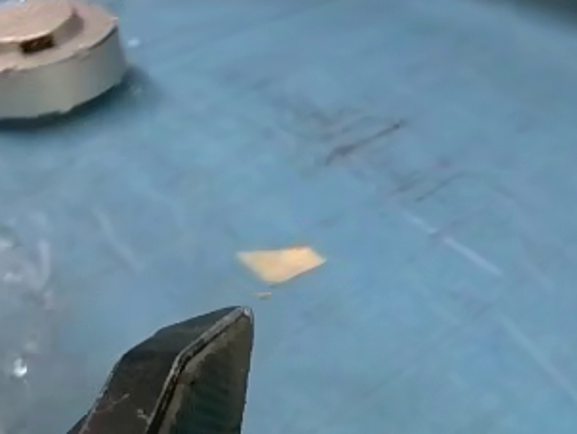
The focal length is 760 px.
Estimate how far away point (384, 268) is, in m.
0.300
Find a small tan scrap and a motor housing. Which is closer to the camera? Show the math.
Small tan scrap: pixel (281, 264), depth ≈ 30.4 cm
Motor housing: pixel (29, 60), depth ≈ 38.8 cm
Depths: 30.4 < 38.8
Closer: small tan scrap
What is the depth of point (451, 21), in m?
0.501
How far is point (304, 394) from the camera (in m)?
0.249
